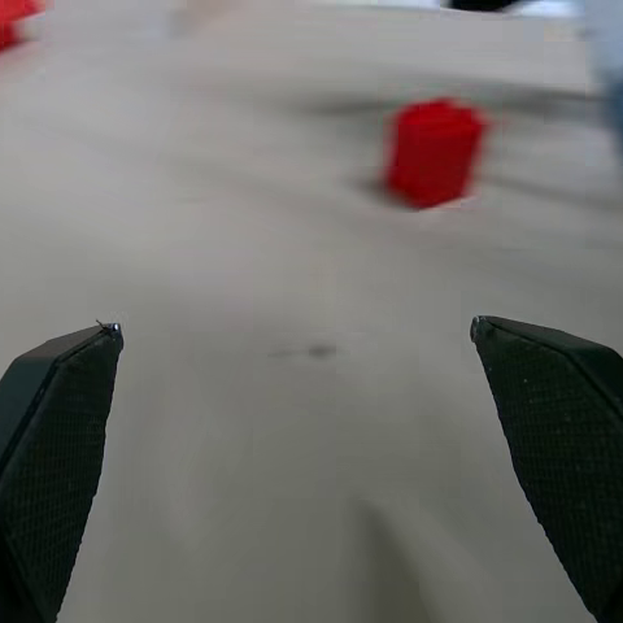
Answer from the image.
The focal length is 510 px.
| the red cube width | 3.7 cm |
